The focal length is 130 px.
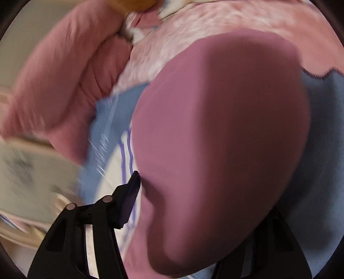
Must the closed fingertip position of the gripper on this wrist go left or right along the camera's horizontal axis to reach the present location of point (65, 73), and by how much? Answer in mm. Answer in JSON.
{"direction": "left", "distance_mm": 319}

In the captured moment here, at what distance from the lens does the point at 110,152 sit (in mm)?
285

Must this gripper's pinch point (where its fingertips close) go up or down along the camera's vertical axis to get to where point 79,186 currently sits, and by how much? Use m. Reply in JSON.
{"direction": "down", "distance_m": 0.254}

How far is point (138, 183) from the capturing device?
0.347 feet

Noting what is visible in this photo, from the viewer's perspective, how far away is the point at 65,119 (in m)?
0.372

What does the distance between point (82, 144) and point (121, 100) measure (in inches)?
12.58

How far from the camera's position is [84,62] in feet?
1.021

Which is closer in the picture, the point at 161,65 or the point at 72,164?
the point at 161,65

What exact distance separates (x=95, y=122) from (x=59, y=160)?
569 mm

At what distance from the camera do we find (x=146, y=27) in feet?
1.016

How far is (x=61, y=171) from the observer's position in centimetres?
69.4

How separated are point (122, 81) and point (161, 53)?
7.64 inches

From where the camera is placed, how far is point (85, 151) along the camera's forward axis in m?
0.482

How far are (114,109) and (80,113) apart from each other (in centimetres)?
20.5

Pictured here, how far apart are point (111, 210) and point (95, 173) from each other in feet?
1.339

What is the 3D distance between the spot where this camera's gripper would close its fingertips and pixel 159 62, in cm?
19.9

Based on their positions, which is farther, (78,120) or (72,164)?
(72,164)

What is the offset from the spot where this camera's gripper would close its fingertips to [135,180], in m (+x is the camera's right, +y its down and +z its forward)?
(-0.029, -0.005, -0.030)

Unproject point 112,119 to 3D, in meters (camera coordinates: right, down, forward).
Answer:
(-0.142, -0.051, 0.303)

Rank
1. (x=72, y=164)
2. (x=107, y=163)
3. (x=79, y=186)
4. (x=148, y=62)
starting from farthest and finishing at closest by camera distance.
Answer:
(x=72, y=164) → (x=79, y=186) → (x=107, y=163) → (x=148, y=62)

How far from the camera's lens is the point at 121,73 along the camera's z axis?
0.410 m

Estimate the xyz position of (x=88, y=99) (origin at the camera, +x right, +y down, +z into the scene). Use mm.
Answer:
(-292, -145, 392)

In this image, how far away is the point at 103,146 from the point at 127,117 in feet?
0.541

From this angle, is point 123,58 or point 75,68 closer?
point 75,68

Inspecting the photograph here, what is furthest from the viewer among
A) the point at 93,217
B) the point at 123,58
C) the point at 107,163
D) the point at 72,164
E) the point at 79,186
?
the point at 72,164

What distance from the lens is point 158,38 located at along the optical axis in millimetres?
254

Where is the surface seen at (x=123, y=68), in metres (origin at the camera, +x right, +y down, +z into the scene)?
(-0.170, -0.256, 0.408)
